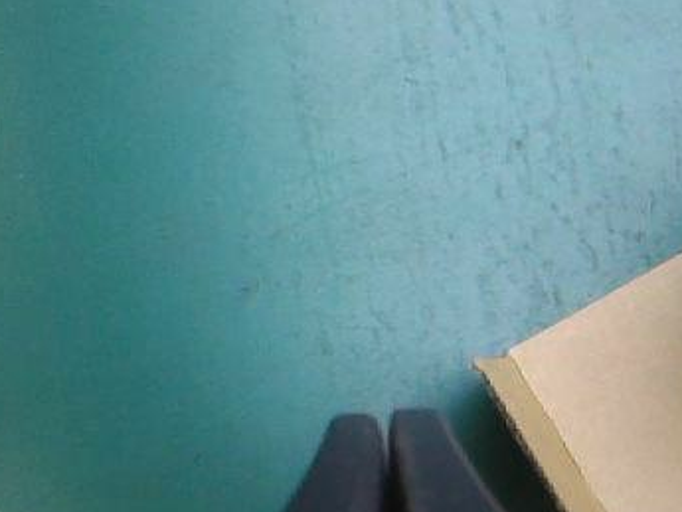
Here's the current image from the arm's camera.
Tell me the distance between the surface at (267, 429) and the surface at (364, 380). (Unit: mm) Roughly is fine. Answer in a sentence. The actual distance between the surface at (267, 429) and the surface at (364, 380) is close to 37mm.
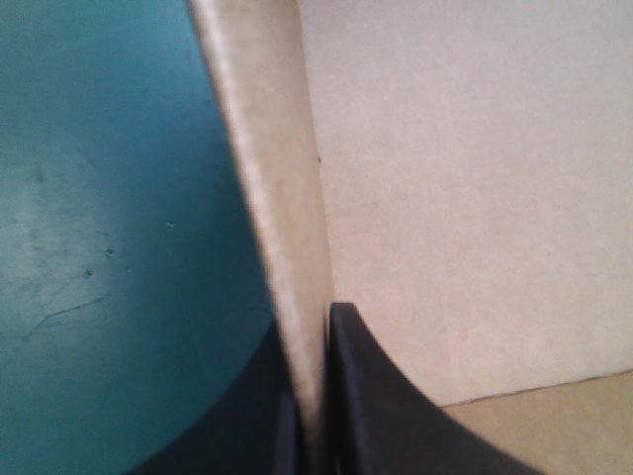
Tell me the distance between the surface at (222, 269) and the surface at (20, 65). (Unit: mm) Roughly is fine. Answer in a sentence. The actual distance between the surface at (222, 269) and the surface at (20, 65) is close to 121mm.
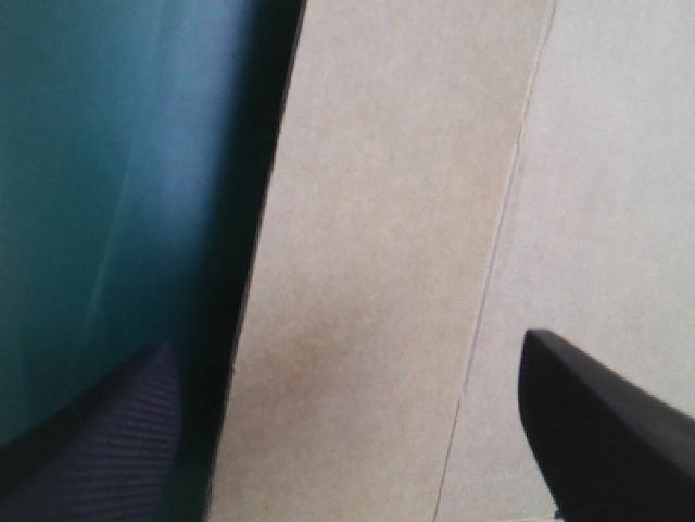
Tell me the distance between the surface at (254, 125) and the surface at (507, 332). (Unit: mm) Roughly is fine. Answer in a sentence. The actual distance between the surface at (254, 125) and the surface at (507, 332) is close to 119mm.
